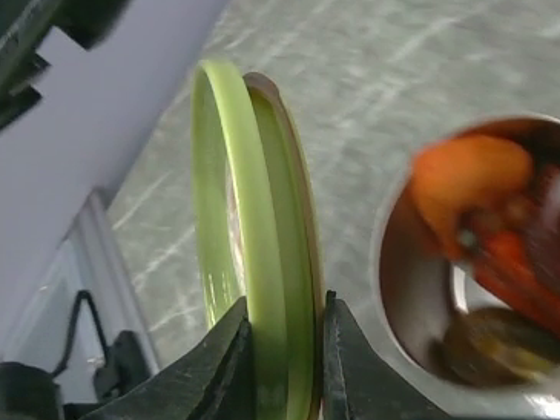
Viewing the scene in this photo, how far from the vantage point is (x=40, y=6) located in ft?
0.489

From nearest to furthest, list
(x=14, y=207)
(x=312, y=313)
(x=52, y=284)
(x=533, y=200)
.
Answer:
(x=312, y=313) → (x=533, y=200) → (x=14, y=207) → (x=52, y=284)

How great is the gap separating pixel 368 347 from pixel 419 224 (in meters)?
0.191

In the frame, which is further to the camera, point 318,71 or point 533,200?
point 318,71

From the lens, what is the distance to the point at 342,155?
40.4 cm

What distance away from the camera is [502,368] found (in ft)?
0.798

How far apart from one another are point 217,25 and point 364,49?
0.206 metres

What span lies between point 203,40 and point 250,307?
0.526 metres

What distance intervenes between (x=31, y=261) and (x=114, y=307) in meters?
0.181

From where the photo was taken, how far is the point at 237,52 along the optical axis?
535mm

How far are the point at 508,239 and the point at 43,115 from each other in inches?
19.02

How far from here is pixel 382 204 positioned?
1.208 ft

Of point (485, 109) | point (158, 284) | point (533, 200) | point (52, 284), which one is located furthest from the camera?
point (52, 284)

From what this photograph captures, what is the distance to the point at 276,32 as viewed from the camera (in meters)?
0.497

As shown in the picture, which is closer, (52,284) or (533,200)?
(533,200)

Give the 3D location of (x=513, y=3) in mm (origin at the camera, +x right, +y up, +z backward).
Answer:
(130, 115, -333)

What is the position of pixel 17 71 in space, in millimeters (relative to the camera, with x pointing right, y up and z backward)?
(-67, 35, -159)

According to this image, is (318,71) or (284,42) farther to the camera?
(284,42)

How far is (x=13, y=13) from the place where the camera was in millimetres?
149

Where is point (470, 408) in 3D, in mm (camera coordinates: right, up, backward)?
(93, -98, -287)

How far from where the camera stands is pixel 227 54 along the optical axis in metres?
0.545

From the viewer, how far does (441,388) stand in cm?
30.1

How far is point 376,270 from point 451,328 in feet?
0.160
